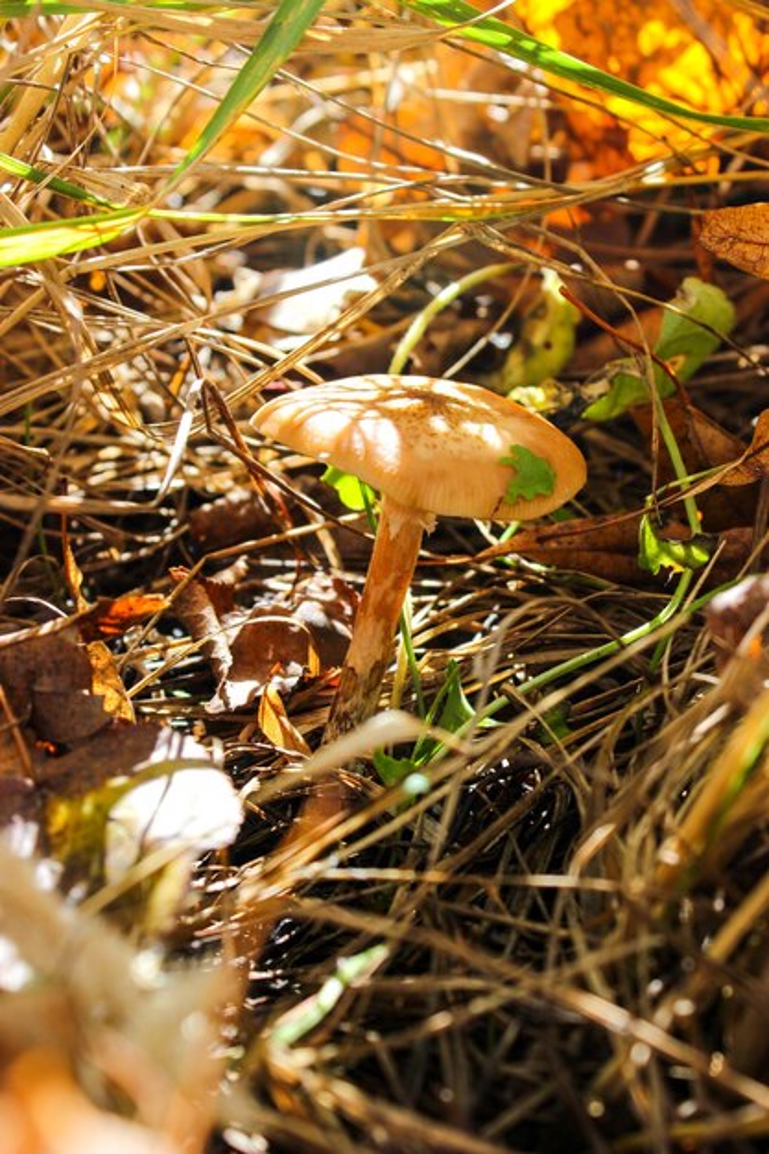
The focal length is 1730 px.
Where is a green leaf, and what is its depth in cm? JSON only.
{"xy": [672, 347], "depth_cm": 37.8}
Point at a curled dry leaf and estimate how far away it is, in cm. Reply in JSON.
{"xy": [266, 636], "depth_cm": 34.7}
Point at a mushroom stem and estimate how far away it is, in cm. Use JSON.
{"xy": [377, 616], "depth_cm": 32.7}
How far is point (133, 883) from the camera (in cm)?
26.4
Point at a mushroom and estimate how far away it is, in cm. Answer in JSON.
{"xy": [419, 485], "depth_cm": 29.0}
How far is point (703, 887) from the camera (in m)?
0.264
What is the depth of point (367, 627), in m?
0.328
